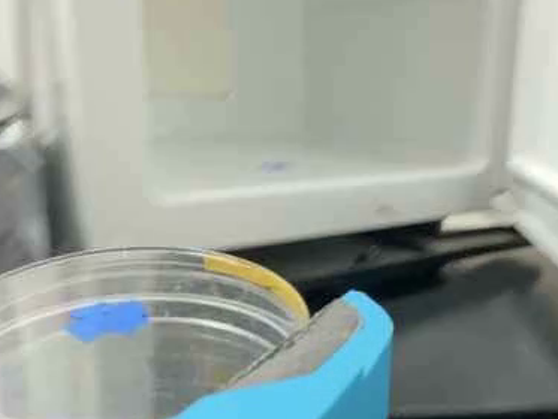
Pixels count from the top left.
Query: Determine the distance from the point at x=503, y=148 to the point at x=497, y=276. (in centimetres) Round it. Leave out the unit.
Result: 10
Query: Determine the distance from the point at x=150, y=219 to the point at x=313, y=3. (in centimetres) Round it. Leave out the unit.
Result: 39
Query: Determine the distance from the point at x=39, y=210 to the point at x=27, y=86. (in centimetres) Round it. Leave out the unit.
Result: 13
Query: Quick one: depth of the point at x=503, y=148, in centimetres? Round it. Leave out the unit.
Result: 49
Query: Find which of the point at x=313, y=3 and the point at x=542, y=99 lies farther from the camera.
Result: point at x=313, y=3
